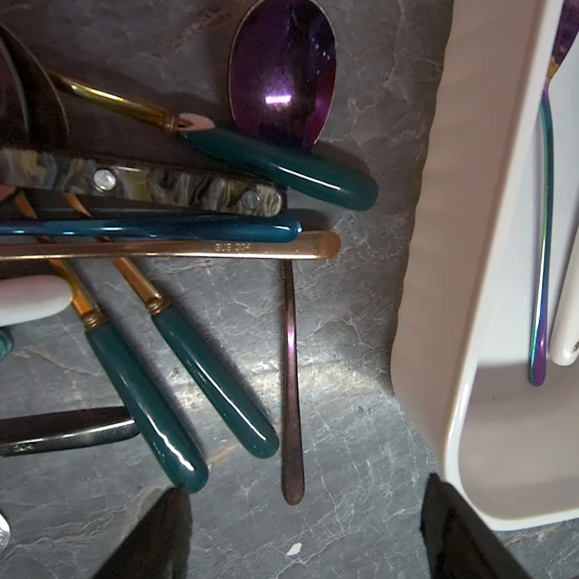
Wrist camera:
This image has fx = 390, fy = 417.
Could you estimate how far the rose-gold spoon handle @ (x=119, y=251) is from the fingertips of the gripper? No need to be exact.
99 mm
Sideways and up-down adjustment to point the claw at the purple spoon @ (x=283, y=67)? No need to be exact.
left: 9 mm, then up: 90 mm
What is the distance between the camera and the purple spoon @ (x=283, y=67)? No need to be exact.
127 mm
